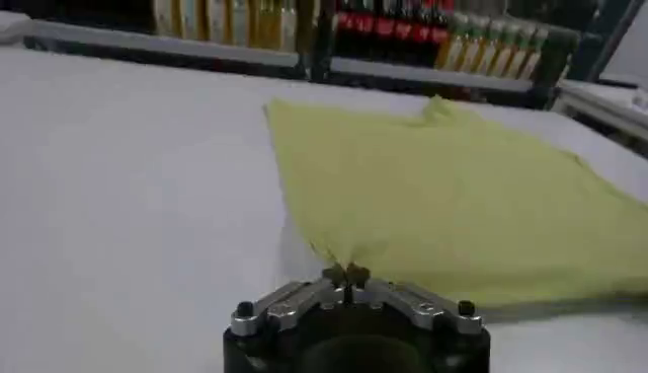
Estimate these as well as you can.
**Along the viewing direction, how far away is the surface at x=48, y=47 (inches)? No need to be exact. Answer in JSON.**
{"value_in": 45}

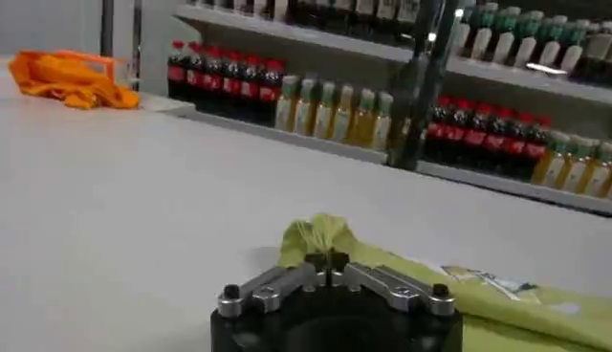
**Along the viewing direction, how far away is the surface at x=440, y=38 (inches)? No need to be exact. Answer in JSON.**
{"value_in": 38}

